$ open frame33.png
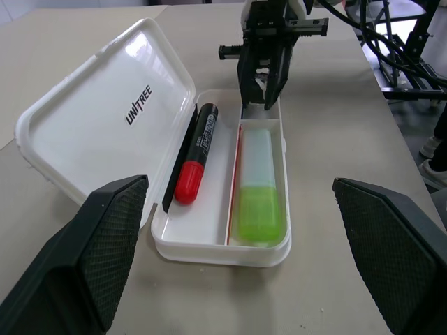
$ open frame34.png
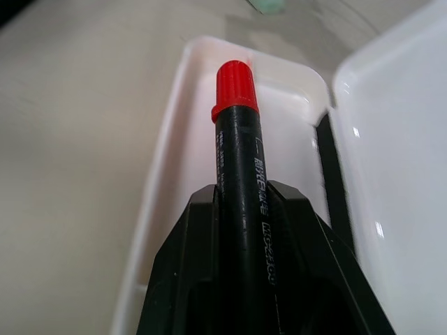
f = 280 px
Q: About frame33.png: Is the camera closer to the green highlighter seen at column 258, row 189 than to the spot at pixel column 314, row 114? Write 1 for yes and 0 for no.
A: 1
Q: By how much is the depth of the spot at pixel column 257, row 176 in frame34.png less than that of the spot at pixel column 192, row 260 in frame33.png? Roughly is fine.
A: 3 inches.
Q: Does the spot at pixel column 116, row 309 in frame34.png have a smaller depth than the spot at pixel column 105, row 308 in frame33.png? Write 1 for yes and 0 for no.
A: 0
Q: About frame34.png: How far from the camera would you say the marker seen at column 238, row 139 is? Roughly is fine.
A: About 4 inches.
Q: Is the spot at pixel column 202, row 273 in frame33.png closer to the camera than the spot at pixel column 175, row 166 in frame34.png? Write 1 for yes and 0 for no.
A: 0
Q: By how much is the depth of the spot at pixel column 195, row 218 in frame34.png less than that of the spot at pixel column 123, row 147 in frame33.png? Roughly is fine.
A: 4 inches.
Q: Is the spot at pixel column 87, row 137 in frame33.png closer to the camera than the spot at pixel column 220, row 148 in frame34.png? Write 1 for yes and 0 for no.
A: 0
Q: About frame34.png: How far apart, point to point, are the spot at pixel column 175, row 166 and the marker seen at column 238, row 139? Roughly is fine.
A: About 2 inches.
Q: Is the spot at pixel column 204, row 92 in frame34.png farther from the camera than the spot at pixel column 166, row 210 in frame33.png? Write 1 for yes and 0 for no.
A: 0
